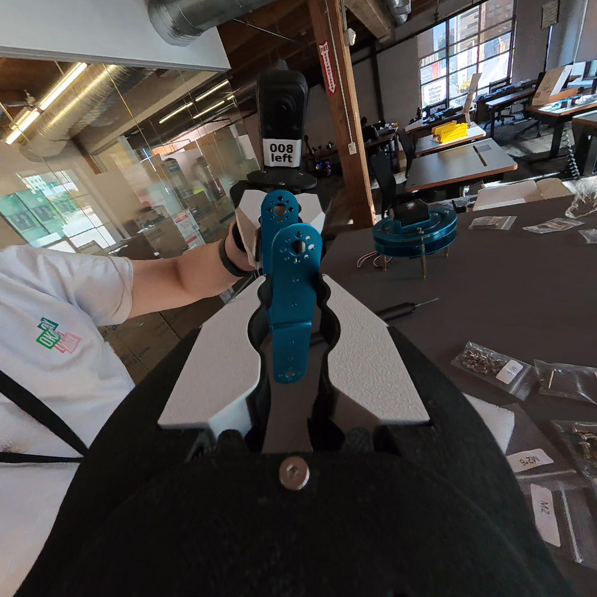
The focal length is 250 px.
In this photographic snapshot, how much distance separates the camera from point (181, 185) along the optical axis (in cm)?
271.9

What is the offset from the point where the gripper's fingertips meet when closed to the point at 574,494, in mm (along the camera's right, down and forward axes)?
(176, 137, 5)

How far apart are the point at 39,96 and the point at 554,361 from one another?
4682mm

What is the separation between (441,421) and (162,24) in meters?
3.706

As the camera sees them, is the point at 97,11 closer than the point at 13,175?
No

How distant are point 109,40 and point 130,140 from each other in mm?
681

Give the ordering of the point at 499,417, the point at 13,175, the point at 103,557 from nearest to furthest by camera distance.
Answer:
the point at 103,557 < the point at 499,417 < the point at 13,175

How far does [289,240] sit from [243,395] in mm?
80

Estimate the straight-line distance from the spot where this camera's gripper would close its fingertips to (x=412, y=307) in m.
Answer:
0.233

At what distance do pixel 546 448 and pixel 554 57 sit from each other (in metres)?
7.898

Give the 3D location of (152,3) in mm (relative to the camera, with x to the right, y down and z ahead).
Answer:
(-1328, -2685, 2283)

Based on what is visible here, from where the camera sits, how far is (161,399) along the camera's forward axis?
69 millimetres

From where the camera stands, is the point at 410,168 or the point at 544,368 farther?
the point at 410,168

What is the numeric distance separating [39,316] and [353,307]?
0.396m

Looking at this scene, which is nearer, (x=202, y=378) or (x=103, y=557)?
(x=103, y=557)

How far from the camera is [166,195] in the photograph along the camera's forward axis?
2555 millimetres

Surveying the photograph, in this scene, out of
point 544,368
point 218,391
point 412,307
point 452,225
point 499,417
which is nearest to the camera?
point 218,391

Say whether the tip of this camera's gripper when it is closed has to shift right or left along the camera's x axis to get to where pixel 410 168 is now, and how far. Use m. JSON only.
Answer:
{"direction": "right", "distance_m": 1.211}

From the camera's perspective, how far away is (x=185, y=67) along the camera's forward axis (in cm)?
273.1

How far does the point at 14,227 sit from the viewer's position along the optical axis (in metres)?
1.702

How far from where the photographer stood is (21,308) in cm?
29.6

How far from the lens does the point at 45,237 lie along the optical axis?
1827 millimetres

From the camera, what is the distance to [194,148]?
2.942 metres

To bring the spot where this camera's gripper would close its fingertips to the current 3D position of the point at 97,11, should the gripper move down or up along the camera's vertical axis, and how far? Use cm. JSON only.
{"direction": "up", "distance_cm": 218.5}

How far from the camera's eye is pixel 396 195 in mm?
2736

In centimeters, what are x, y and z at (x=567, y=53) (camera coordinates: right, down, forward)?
(491.7, -447.9, 458.2)

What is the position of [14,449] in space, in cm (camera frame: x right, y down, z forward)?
(-28.2, 15.0, 24.8)
